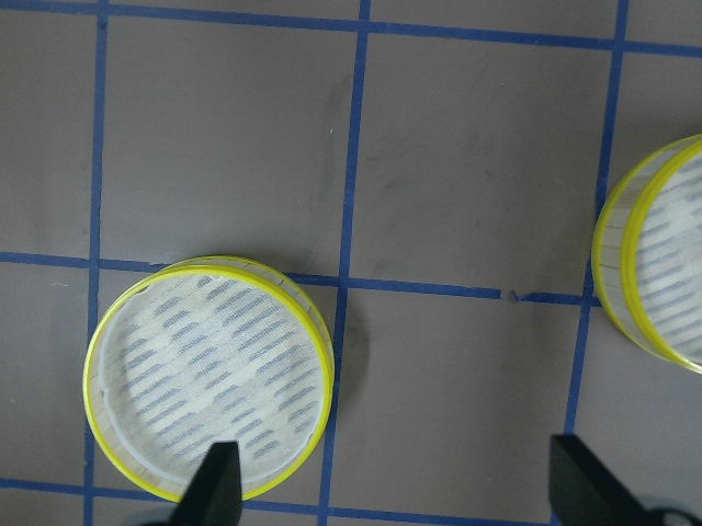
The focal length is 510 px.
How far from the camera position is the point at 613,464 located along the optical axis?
0.514 metres

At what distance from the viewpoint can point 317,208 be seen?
48.7cm

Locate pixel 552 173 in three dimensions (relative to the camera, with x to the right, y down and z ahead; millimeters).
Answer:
(185, -82, 482)

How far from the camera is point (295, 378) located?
1.567ft

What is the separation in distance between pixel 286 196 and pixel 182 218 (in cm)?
10.3

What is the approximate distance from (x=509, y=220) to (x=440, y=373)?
0.164 metres

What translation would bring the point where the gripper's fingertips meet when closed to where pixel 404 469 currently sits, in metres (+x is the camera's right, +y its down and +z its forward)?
(0.037, 0.154, 0.357)

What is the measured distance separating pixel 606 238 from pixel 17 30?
58.3 cm

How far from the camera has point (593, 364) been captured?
503 mm

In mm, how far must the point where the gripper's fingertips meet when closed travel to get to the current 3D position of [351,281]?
338

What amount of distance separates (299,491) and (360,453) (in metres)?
0.075

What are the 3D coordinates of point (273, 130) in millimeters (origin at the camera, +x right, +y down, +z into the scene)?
(-79, -122, 479)

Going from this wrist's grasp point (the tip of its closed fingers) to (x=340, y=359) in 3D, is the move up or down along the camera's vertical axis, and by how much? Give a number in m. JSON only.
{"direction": "down", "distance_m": 0.040}

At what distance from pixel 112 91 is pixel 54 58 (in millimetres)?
62

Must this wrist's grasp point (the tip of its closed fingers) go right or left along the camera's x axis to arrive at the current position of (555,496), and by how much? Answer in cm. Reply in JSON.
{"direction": "right", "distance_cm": 4.5}

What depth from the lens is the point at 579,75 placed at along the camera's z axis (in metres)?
0.470

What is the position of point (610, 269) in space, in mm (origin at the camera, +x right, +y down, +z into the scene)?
(230, 9, 461)

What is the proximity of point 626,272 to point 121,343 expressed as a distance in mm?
453

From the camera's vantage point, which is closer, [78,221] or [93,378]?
[93,378]

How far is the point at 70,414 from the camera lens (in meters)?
0.515

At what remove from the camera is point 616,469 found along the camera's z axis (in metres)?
0.514

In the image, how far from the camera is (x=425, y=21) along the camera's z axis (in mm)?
466

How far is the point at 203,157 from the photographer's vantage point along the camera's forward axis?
483 mm

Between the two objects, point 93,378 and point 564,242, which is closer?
point 93,378
